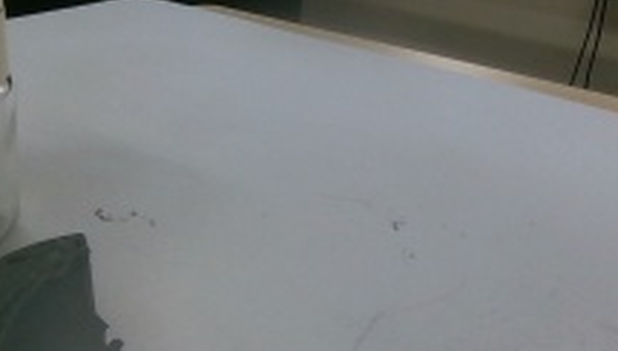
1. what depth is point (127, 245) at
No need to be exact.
0.26 metres
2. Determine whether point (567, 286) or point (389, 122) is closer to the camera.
point (567, 286)
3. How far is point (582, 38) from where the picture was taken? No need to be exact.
1.42 metres
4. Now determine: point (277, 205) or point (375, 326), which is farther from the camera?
point (277, 205)
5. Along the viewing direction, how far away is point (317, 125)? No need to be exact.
0.38 metres
